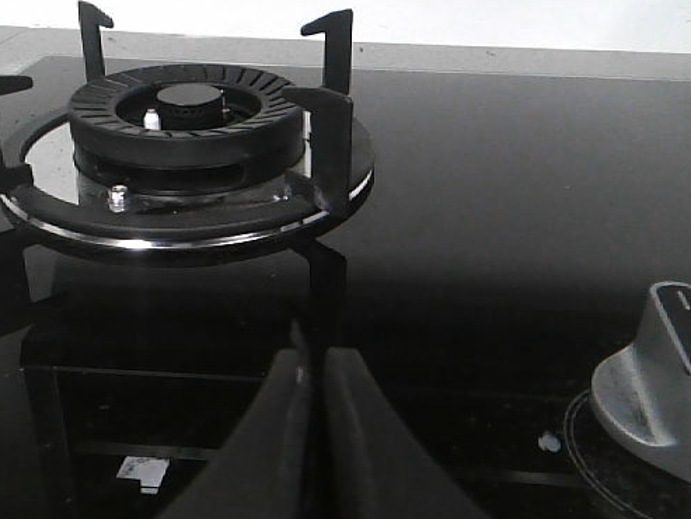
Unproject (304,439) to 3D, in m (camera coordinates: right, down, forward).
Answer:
(-0.005, 0.022, 0.088)

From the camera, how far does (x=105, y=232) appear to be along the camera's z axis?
0.263 m

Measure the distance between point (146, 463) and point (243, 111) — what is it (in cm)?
21.0

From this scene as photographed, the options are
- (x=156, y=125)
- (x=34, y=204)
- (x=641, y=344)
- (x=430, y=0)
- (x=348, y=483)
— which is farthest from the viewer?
(x=430, y=0)

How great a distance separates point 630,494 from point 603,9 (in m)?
0.468

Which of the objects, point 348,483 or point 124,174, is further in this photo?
point 124,174

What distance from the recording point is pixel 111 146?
283 millimetres

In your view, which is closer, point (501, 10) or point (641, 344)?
point (641, 344)

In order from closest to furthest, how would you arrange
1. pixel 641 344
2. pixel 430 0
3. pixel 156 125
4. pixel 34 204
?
pixel 641 344 → pixel 34 204 → pixel 156 125 → pixel 430 0

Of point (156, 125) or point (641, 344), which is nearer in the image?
point (641, 344)

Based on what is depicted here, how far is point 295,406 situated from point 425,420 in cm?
11.0

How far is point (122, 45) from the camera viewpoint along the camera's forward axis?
0.539 meters

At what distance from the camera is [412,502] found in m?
0.074

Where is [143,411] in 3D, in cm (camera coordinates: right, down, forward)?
(-5.6, 4.2, 19.6)

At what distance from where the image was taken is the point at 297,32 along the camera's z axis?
564 mm

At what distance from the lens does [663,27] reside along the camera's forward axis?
0.552m

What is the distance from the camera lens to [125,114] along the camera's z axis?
0.321 metres

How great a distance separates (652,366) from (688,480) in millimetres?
27

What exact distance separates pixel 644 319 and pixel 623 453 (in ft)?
0.114

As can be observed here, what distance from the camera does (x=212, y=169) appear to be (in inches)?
11.26

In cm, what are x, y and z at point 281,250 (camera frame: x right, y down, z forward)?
(-2.5, -0.4, 27.1)

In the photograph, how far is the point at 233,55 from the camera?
0.525 meters

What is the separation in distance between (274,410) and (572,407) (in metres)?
0.136
